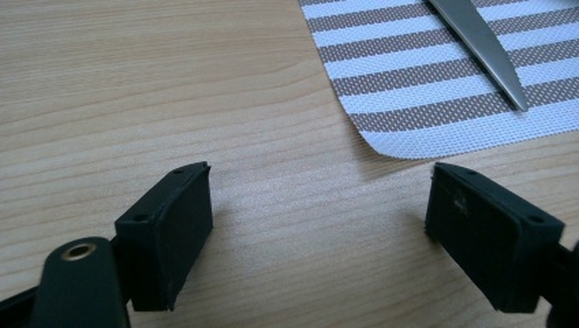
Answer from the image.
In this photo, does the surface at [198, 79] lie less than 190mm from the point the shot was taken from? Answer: Yep.
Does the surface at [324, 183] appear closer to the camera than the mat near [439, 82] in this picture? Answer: Yep.
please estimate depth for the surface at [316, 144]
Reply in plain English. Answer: About 120mm from the camera.
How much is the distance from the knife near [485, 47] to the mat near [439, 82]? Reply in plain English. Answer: Around 30mm, point to point.
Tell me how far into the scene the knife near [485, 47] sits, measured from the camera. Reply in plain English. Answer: Approximately 139mm.
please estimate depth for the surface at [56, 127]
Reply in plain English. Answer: The depth is 124mm.
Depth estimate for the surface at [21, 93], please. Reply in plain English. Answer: The depth is 133mm.
